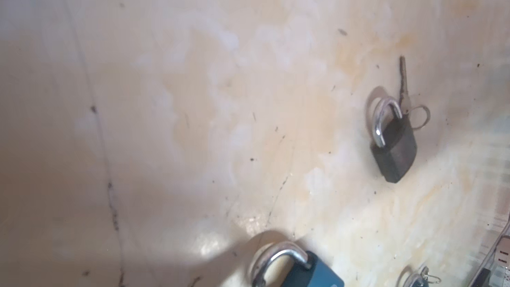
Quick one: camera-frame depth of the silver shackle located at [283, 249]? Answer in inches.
4.4 inches from the camera.
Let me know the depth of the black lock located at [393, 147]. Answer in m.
0.141 meters, roughly.
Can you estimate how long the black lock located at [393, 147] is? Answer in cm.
About 4.9 centimeters, I think.
